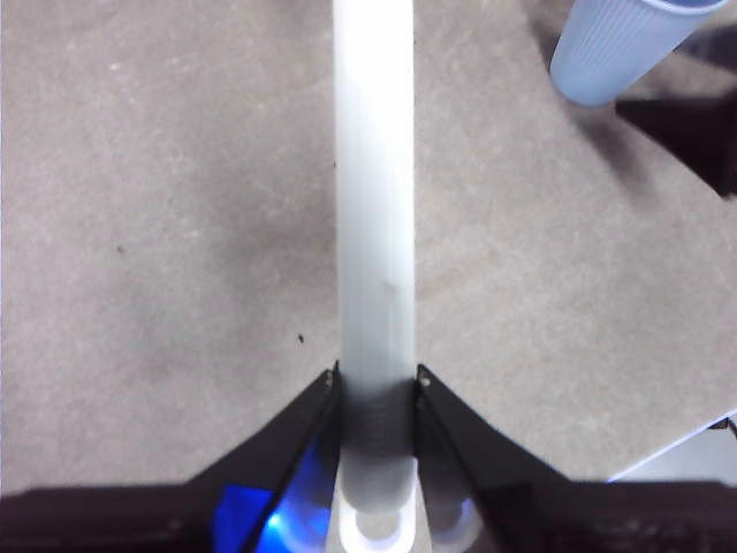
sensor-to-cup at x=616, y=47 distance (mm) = 322
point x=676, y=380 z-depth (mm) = 333
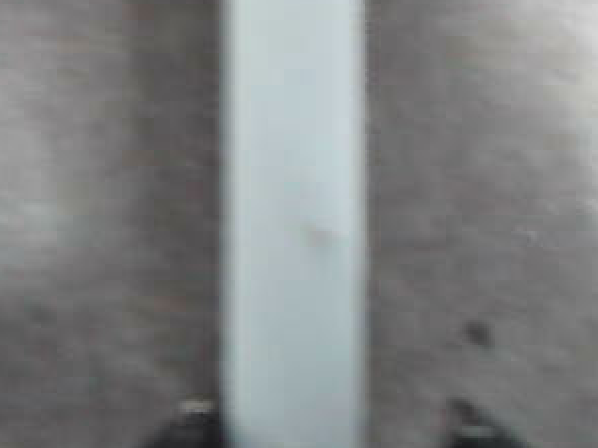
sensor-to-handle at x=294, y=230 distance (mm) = 127
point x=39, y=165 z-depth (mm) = 142
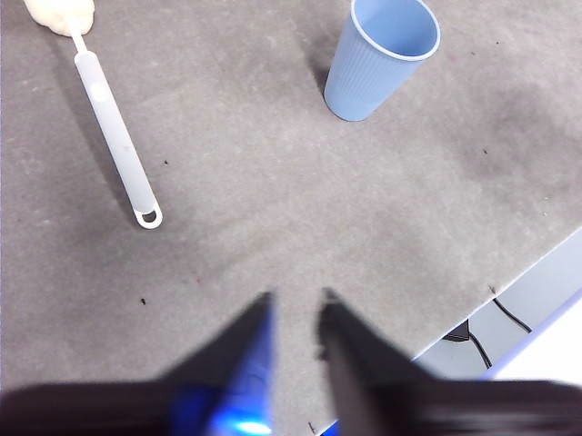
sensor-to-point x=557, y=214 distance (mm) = 464
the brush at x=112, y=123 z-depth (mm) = 341
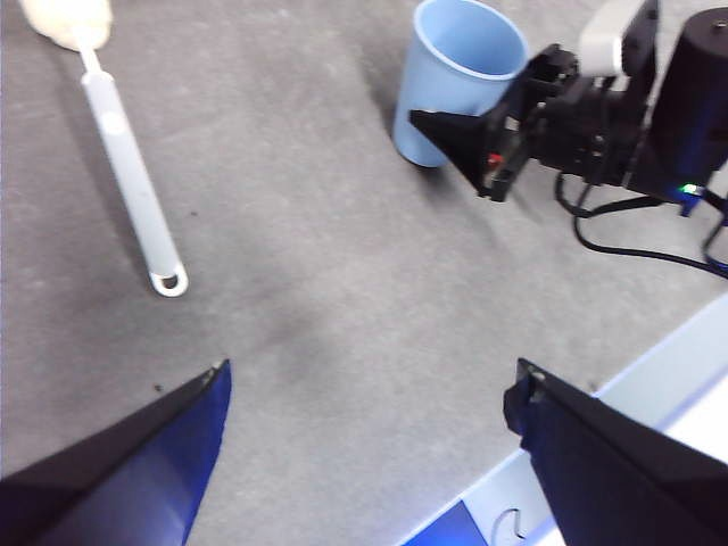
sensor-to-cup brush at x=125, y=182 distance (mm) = 336
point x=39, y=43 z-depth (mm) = 373
